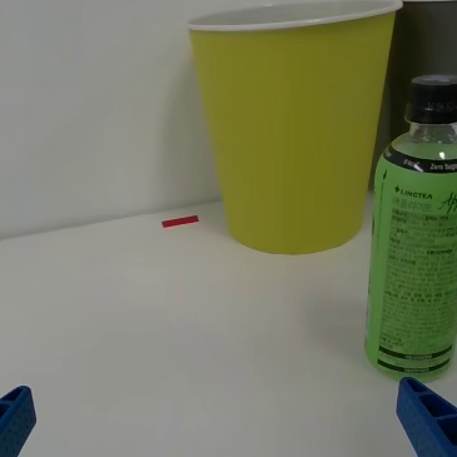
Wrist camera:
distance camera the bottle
294 mm

